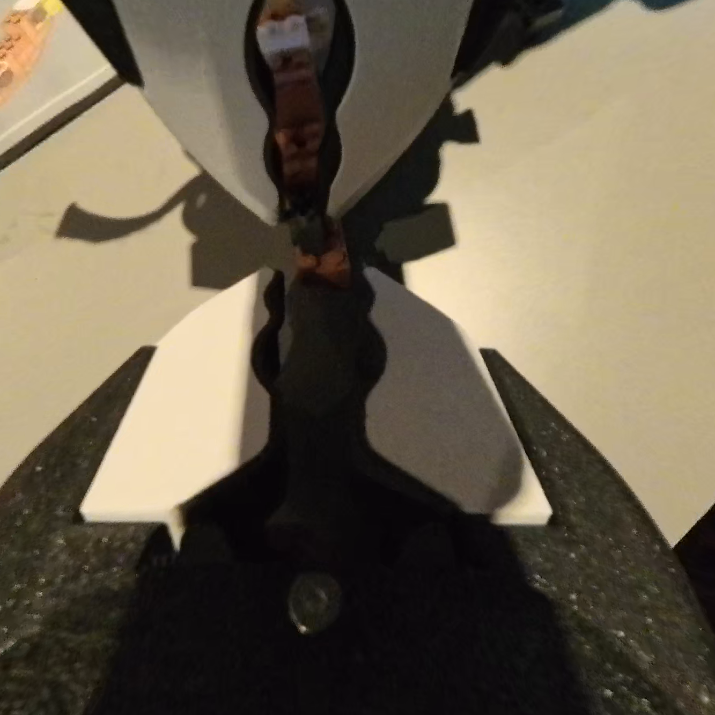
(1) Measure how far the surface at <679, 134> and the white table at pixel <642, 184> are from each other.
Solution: Approximately 2.4 cm.
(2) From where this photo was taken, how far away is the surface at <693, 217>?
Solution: Approximately 15.2 cm.
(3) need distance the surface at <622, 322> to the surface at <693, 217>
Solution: Approximately 4.6 cm.
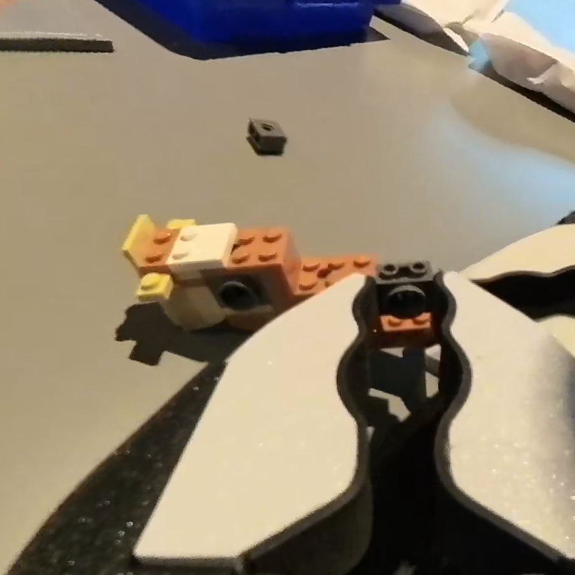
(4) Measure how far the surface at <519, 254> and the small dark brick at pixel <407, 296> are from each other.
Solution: Approximately 5.8 cm.
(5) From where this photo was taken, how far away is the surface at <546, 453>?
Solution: Approximately 6.7 cm.
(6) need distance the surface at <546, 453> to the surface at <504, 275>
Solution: Approximately 10.0 cm.
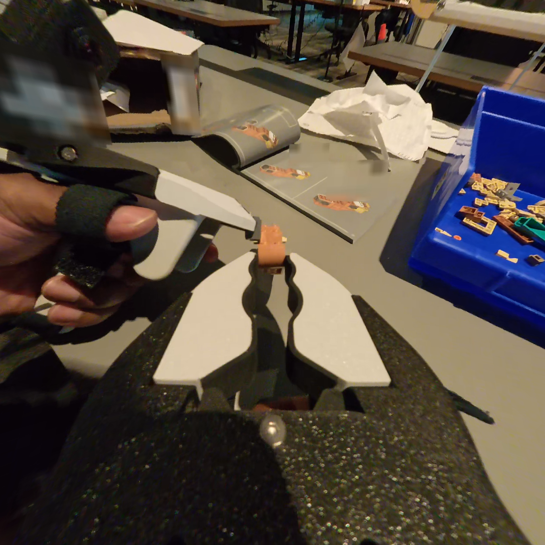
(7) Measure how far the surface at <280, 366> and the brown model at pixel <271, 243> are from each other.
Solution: Approximately 9.1 cm.
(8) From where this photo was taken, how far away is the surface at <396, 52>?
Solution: Approximately 147.3 cm.
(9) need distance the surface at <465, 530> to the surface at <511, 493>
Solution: Approximately 16.8 cm.
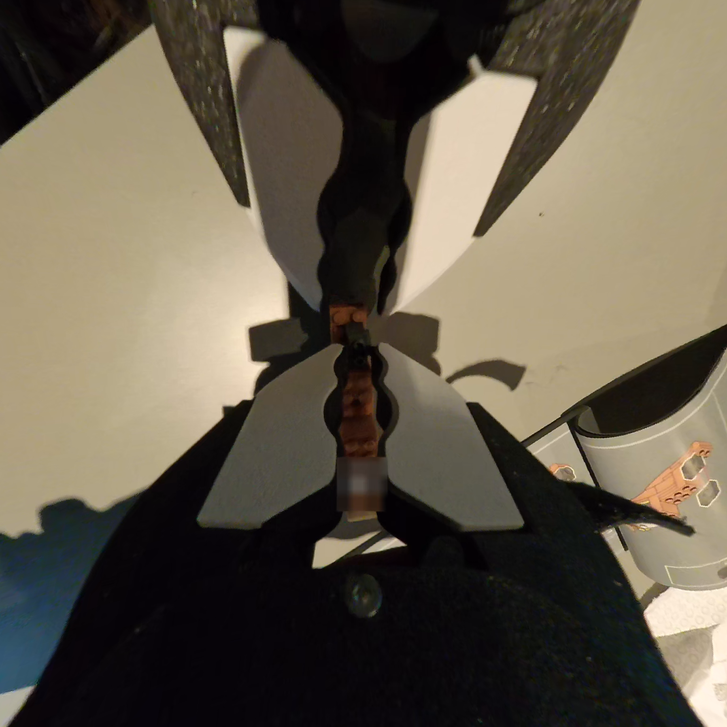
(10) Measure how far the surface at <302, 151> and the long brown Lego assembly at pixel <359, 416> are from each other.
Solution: Approximately 10.0 cm.
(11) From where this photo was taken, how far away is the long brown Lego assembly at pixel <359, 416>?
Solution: Approximately 14.5 cm.
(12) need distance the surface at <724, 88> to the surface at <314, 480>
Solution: Approximately 26.0 cm.
